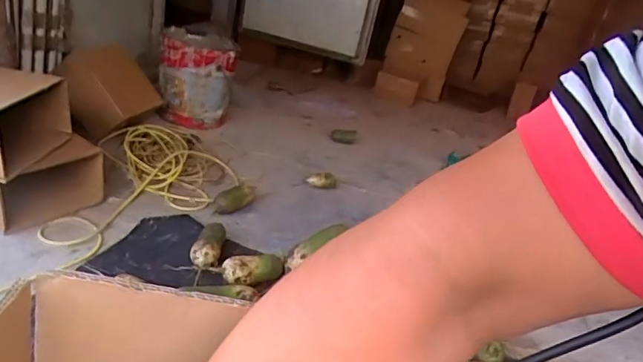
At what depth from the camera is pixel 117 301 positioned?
10.82 inches

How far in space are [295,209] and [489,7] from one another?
1221mm

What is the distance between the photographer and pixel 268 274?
3.456 feet

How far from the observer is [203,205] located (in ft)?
4.213

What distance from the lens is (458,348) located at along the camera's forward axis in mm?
227

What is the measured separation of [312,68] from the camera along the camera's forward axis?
2.038 m

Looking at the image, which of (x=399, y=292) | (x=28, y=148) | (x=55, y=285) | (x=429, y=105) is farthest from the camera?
(x=429, y=105)

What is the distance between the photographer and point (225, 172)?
4.657 ft

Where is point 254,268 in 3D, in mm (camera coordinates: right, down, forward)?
(-145, 190, 1039)

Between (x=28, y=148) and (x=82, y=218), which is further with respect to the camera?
(x=82, y=218)

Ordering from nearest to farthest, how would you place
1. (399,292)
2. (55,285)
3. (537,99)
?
(399,292) → (55,285) → (537,99)

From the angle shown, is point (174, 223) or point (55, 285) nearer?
point (55, 285)

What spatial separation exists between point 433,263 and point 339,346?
0.054 meters

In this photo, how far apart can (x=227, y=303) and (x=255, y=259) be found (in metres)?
0.770

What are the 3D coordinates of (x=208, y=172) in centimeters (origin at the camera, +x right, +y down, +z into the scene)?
(-33.4, -2.5, 142.1)

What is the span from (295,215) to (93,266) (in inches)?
20.30

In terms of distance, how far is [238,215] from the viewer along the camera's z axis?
4.156ft

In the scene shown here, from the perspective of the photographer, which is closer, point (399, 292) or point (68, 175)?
point (399, 292)

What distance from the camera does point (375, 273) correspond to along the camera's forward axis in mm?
211

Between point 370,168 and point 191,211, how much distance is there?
62.1 cm

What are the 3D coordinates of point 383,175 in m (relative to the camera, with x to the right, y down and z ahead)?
(0.203, -0.018, 1.581)

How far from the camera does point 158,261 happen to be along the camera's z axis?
1.079 meters

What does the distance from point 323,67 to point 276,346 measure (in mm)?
1847
